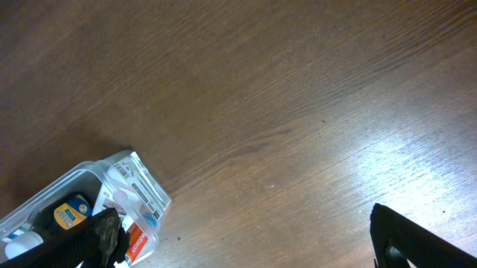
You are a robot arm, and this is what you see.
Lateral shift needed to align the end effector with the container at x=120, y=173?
left by 14.5 centimetres
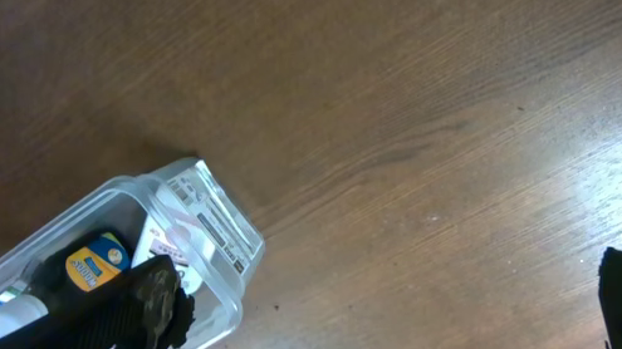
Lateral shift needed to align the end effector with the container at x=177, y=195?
left by 14.6 centimetres
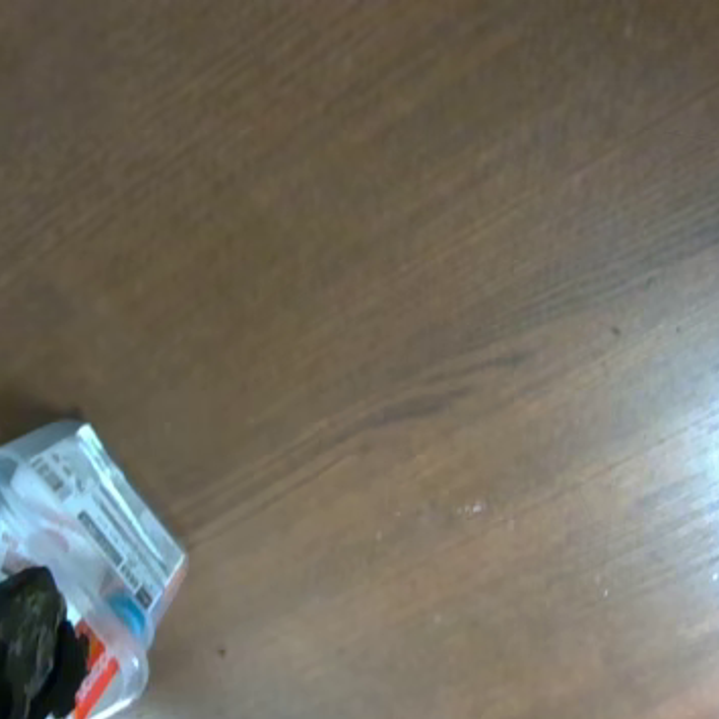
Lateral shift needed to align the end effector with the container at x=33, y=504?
left by 14.8 centimetres
